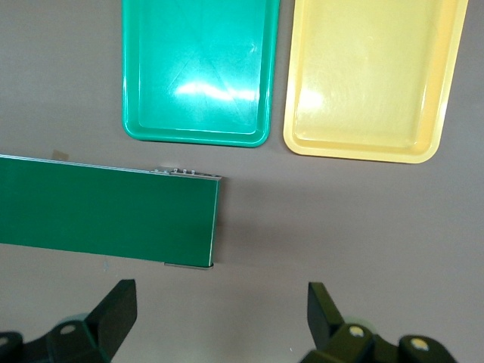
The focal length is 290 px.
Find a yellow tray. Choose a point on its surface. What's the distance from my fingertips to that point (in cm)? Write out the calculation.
Where the fingertips would meet: at (224, 289), depth ≈ 16.4 cm
Yellow tray: at (372, 64), depth ≈ 49.3 cm
Ahead = object depth − fingertip depth = 49.3 − 16.4 = 32.9 cm
Right of the fingertips ≈ 22.9 cm
Down from the fingertips ≈ -26.0 cm
Distance = √(ahead² + right² + down²) = √(32.9² + 22.9² + (-26.0)²) = 47.8 cm
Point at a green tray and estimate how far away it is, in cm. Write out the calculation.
Position in the image: (199, 57)
Edges: (122, 73), (273, 73)
Apparent span = 273 − 122 = 151 px
True span ≈ 25.1 cm
Depth = focal length × true span ÷ apparent span = 290 × 25.1 ÷ 151 = 48.2 cm
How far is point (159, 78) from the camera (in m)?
0.509
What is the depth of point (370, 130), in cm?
51.2
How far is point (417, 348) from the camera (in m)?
0.094
